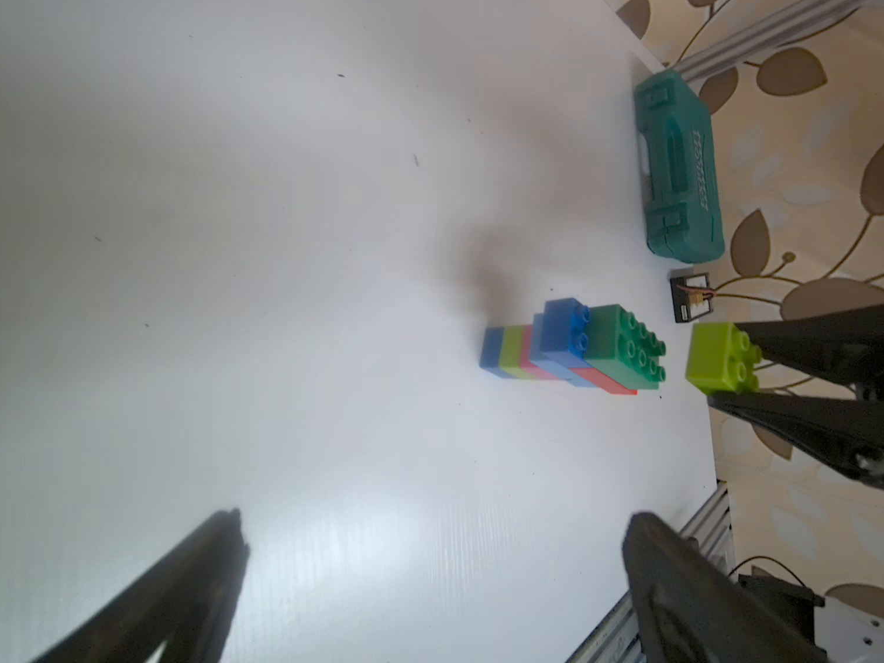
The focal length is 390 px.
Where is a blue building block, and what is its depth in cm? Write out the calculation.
Location: (493, 337)
Edge pixels: (488, 328), (496, 375)
Apparent span = √((496 − 488)² + (375 − 328)²) = 48 px
Real span ≈ 3.6 cm
Depth = focal length × real span ÷ apparent span = 390 × 3.6 ÷ 48 = 29.2 cm
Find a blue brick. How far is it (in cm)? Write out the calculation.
Location: (563, 315)
Edge pixels: (542, 332), (584, 332)
Apparent span = 584 − 542 = 42 px
Real span ≈ 2.5 cm
Depth = focal length × real span ÷ apparent span = 390 × 2.5 ÷ 42 = 23.2 cm
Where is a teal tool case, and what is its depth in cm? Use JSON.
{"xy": [673, 115], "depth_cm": 54.3}
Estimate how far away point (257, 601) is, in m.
0.191
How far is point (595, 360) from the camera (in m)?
0.233
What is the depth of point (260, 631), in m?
0.191
